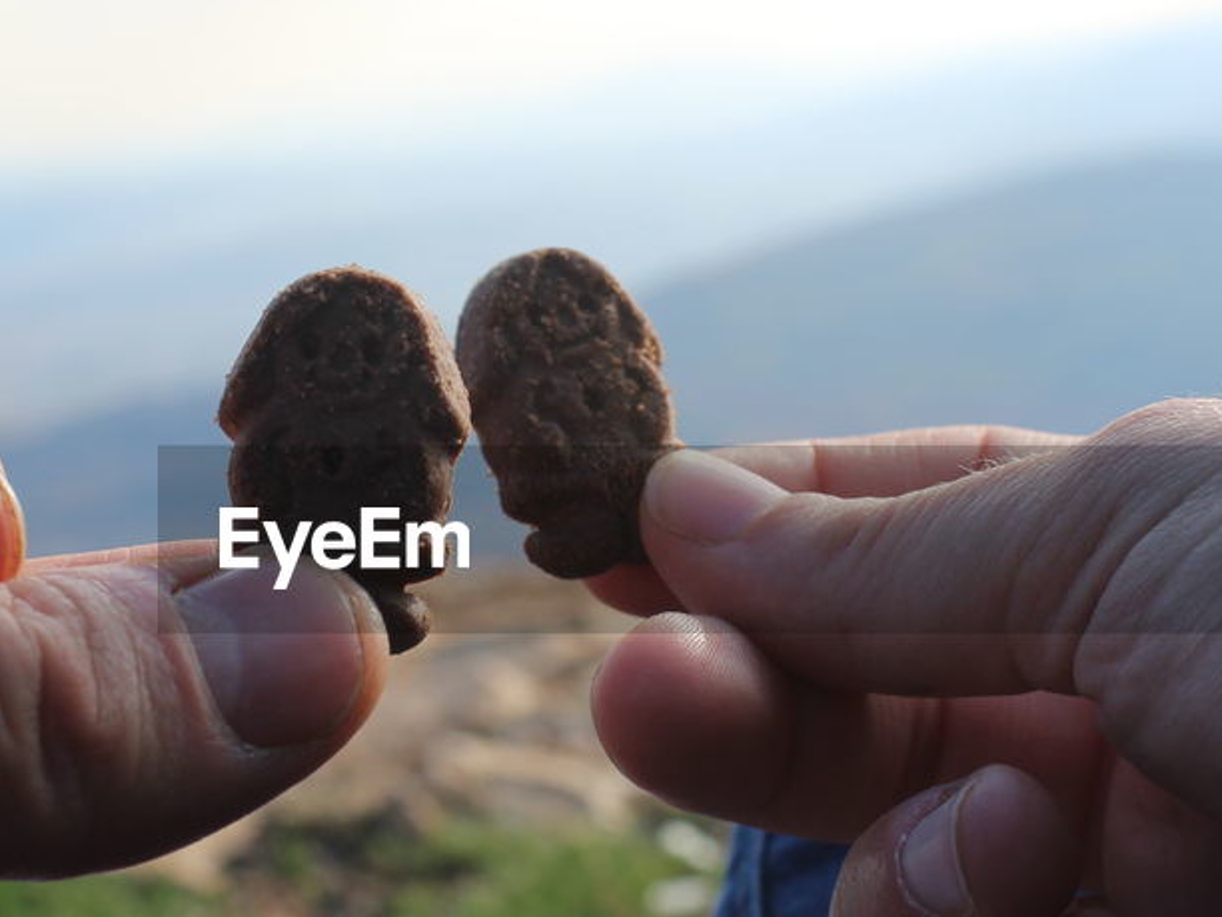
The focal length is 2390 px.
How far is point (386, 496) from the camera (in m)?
0.232
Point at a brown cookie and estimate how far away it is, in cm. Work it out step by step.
Pixel: (350, 416)
Edge pixels: (314, 272), (396, 646)
Size in pixels = √((396 − 314)² + (646 − 272)²) = 383 px
True size ≈ 3.7 cm
Depth = focal length × true size ÷ size in pixels = 2390 × 3.7 ÷ 383 = 23.1 cm
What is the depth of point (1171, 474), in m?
0.220
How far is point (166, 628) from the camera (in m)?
0.208
